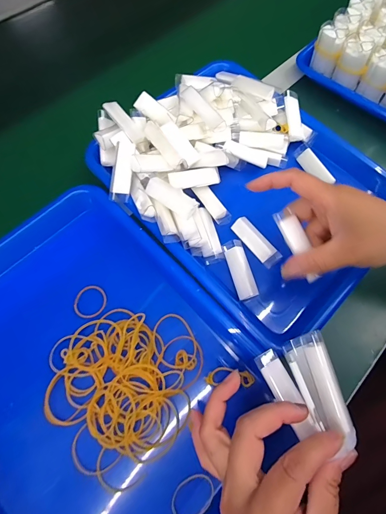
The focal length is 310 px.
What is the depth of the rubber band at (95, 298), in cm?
32.0
